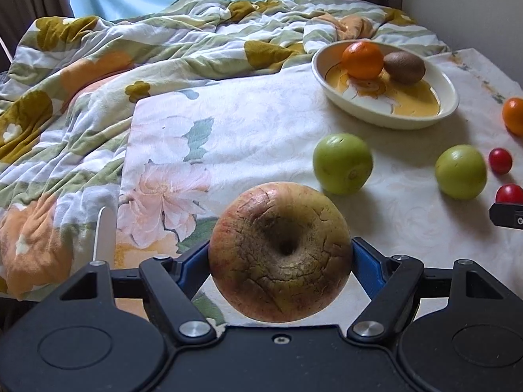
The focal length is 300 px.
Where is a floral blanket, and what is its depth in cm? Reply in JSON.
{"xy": [45, 144], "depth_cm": 57.6}
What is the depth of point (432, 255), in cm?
21.6
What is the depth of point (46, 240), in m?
0.417
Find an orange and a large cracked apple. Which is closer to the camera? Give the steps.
Orange: pixel (519, 119), depth: about 30.0 cm
Large cracked apple: pixel (280, 246), depth: about 11.8 cm
Depths: 11.8 < 30.0
Answer: large cracked apple
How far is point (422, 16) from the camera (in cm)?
112.9
